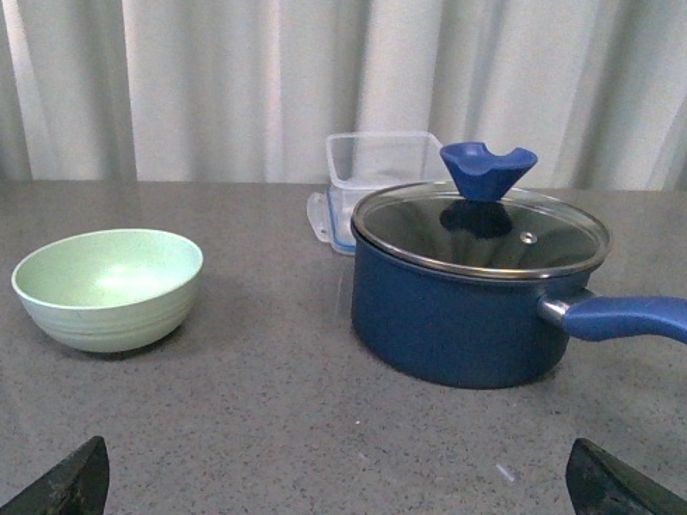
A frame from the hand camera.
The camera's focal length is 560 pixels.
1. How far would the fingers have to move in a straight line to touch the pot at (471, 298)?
25.3 cm.
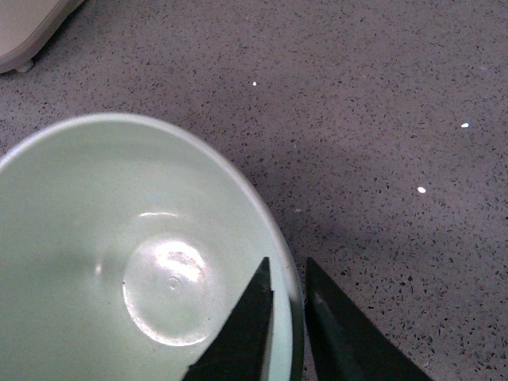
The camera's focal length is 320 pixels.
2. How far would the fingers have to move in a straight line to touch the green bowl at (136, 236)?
8.5 cm.
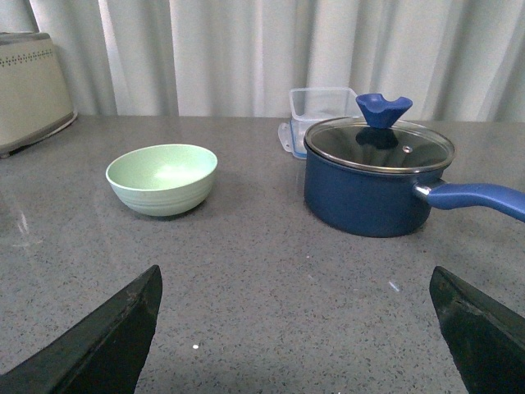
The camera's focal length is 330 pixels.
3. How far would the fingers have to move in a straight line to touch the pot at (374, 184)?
25.4 cm.
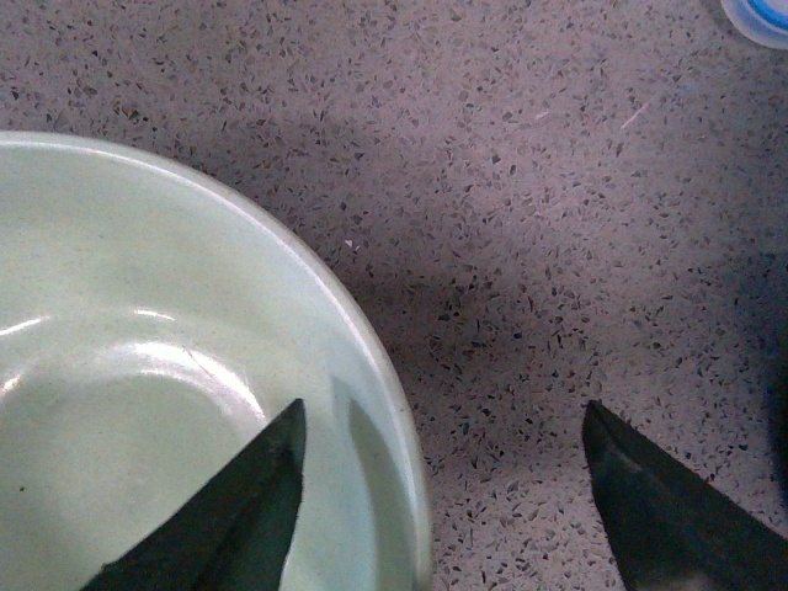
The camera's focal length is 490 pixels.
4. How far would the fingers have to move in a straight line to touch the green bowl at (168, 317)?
6.9 cm.
